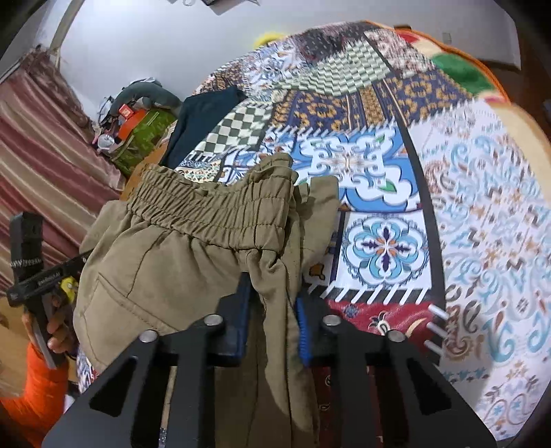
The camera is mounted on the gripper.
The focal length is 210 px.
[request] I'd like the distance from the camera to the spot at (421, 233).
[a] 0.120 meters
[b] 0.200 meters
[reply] [a] 0.120 meters
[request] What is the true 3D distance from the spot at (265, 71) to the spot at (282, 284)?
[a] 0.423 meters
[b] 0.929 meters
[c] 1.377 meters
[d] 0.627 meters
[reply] [d] 0.627 meters
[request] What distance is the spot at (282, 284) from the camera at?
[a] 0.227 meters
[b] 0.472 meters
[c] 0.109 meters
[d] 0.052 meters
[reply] [c] 0.109 meters
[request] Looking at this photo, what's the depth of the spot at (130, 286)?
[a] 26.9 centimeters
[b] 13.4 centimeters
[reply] [b] 13.4 centimeters
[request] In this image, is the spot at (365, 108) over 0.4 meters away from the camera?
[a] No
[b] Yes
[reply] [a] No
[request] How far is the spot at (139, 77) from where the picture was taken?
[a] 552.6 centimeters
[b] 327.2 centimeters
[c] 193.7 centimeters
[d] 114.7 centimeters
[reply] [d] 114.7 centimeters
